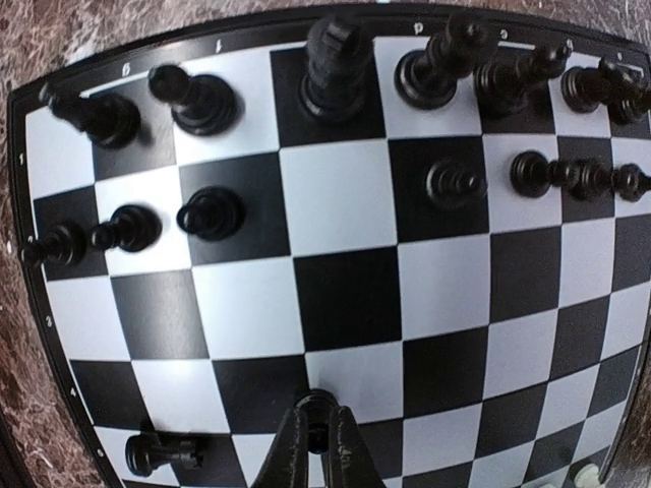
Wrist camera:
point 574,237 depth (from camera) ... 10.3 cm
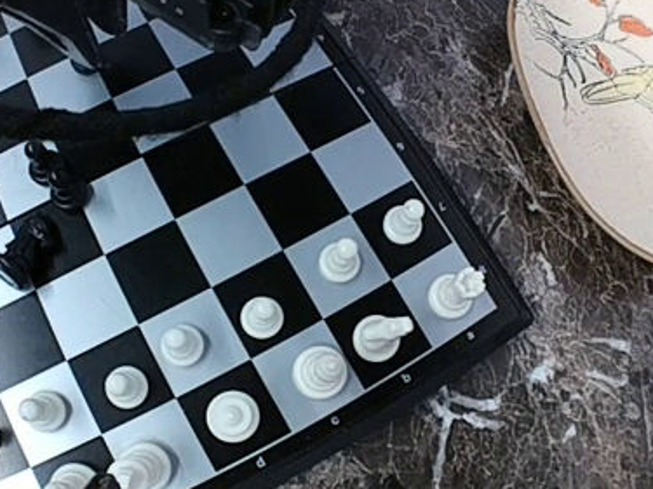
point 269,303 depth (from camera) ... 22.0 cm
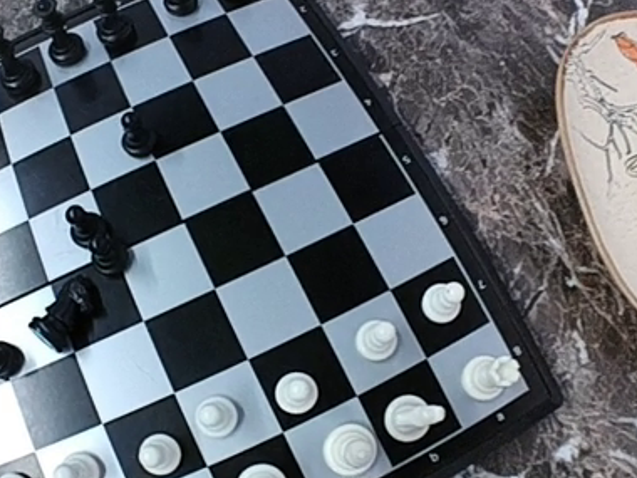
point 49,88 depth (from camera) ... 25.3 cm
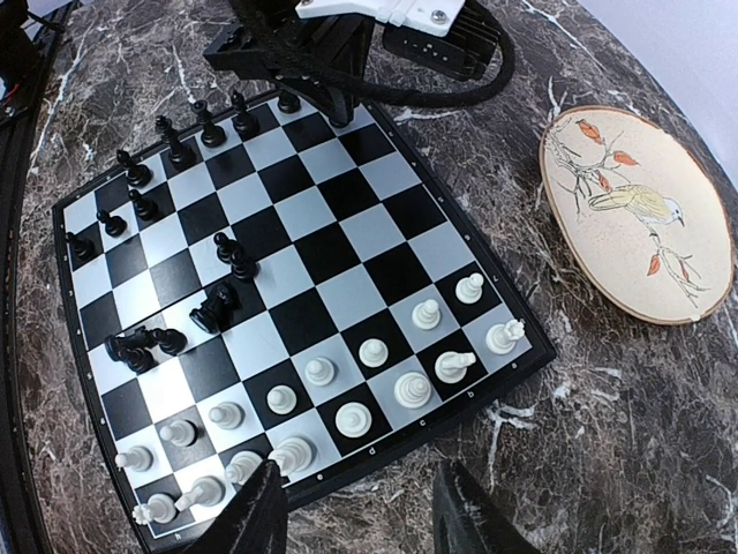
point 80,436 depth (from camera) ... 21.2 cm
